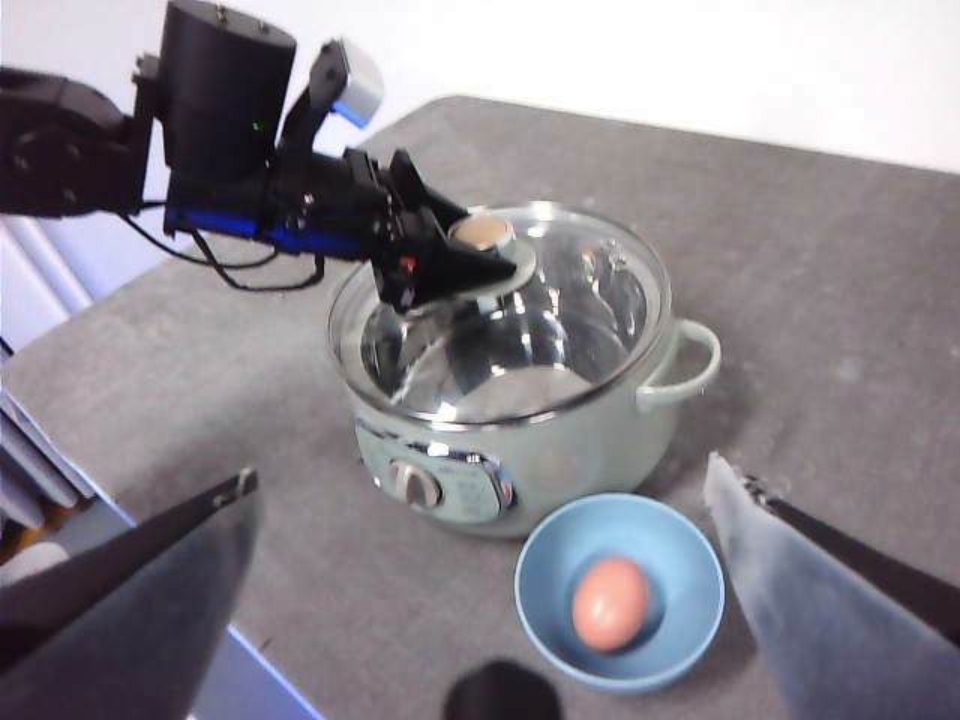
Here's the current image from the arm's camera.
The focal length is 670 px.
If detections are sorted by top-left-origin y in descending order, which comes first, the steamer or the egg at (609, 600)? Format: JSON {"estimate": "the egg"}
If paint floods the photo upward from the bottom, does the lid stay clear of it longer than the steamer? Format: JSON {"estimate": "yes"}
